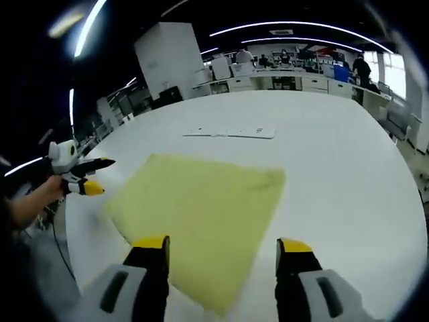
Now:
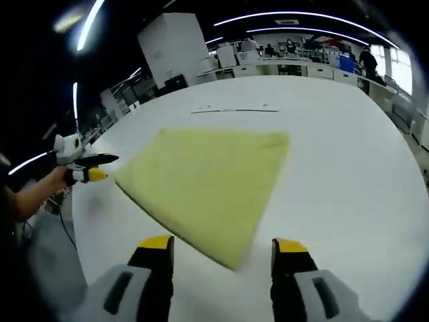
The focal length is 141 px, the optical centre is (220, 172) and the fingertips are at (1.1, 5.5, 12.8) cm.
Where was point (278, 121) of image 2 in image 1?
[273, 151]
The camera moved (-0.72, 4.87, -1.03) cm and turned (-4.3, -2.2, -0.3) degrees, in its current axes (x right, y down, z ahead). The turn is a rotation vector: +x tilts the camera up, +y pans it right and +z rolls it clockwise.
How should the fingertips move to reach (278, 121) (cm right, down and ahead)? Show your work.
In image 1: (273, 151)
Lens distortion: too large to triangulate
Depth by eye ≈ 28.3 cm
Right of the camera ≈ 12.9 cm
Down from the camera ≈ -11.6 cm
Offset = (right, down, depth) − fingertips = (12.9, -11.6, 28.3) − (1.1, 5.5, 12.8) = (11.8, -17.1, 15.5) cm
If I closed now, would that point be between the fingertips? no
